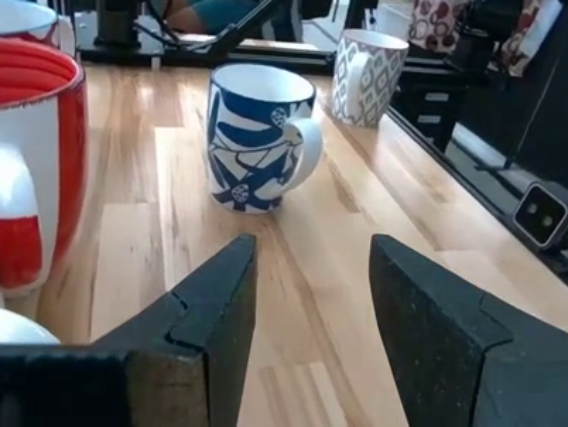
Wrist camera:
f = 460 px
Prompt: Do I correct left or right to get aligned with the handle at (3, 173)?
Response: Left

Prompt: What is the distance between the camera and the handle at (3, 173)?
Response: ~15.7 centimeters

